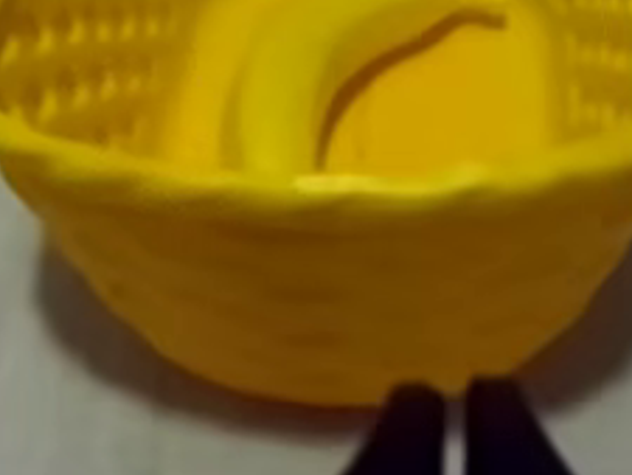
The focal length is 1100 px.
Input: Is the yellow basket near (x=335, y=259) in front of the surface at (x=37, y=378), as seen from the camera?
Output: Yes
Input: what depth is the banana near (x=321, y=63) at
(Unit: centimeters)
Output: 37.6 centimeters.
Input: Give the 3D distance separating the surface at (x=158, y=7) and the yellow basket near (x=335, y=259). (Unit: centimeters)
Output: It comes to 17.7 centimeters.
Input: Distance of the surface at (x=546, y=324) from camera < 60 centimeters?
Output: Yes
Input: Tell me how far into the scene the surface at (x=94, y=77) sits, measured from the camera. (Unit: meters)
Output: Its depth is about 0.322 meters.
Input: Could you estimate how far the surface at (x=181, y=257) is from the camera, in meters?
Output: About 0.232 meters from the camera.
